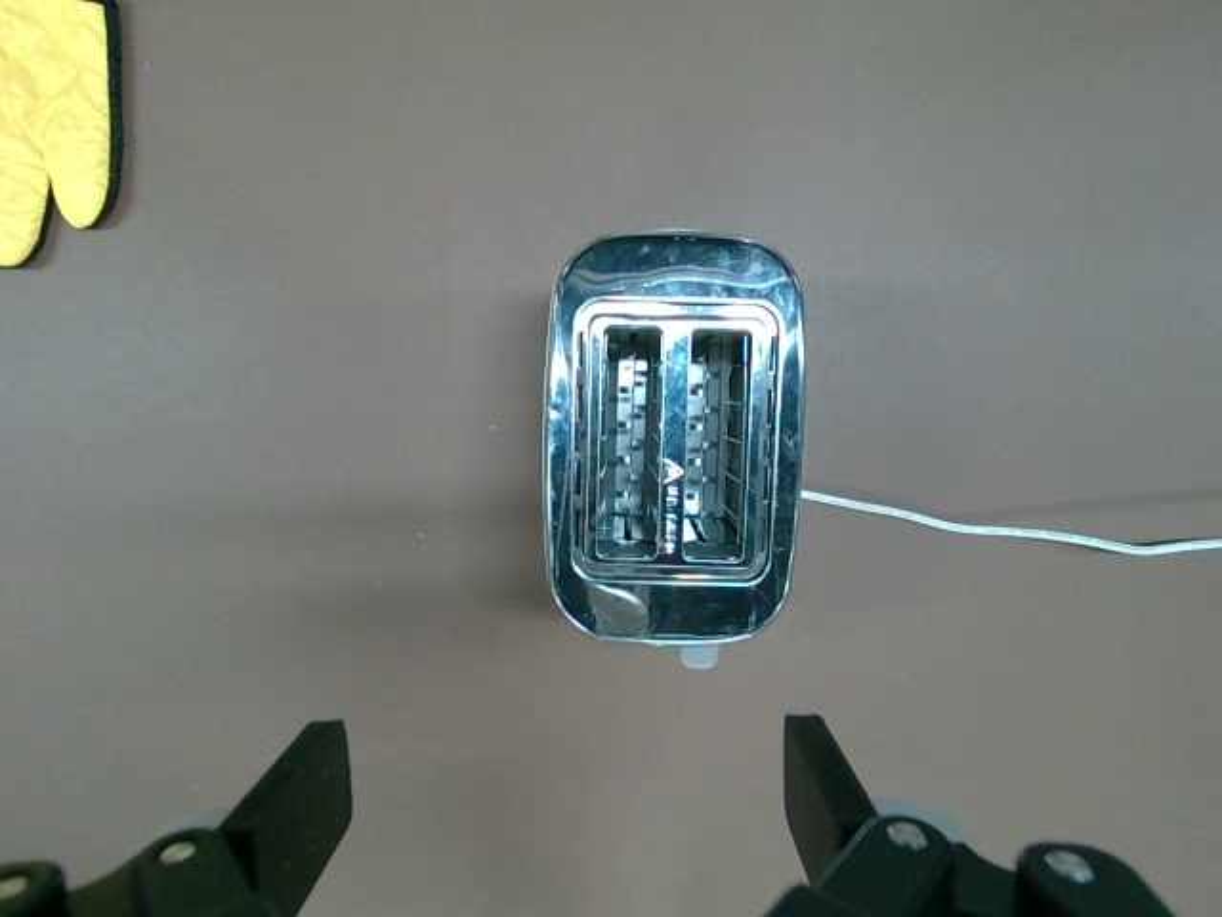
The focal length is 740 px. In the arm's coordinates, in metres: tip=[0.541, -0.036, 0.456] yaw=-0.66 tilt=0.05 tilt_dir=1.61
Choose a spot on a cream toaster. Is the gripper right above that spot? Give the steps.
Cream toaster: pixel (673, 459)
Where the gripper would land: (609, 519)
Error right in the picture ≈ 0.039 m
Error up in the picture ≈ 0.039 m
Picture right, in the arm's axes = (cos(yaw), sin(yaw)) = (cos(-0.66), sin(-0.66)) = (0.790, -0.613)
Picture up, in the arm's axes = (-sin(yaw), cos(yaw)) = (0.613, 0.790)
Move = error right × picture right + error up × picture up = 0.039 × (0.790, -0.613) + 0.039 × (0.613, 0.790) = (0.055, 0.007) m
Goal = tip + move = (0.541, -0.036) + (0.055, 0.007) = (0.596, -0.029) m
Distance to move = √(0.055² + 0.007²) = 0.055 m
Lined up (within 0.02 m)? 0.055 ≥ 0.02, so no
